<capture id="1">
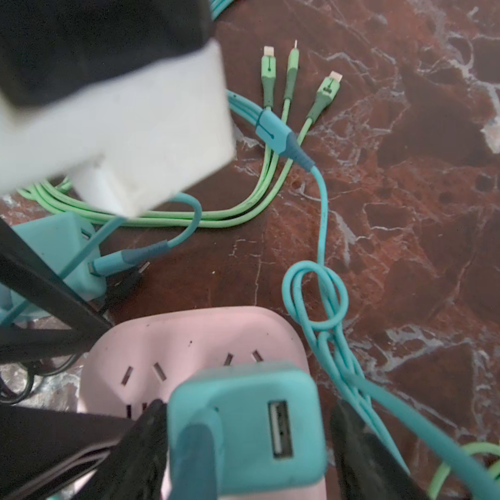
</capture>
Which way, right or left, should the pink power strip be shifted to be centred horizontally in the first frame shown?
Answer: right
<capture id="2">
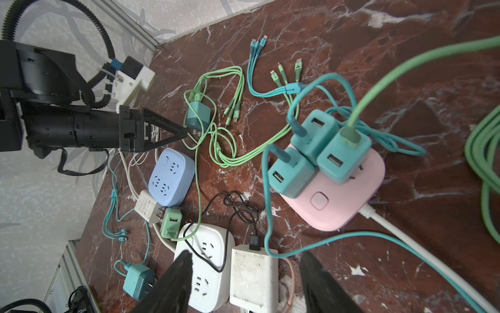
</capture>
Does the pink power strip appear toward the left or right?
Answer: right
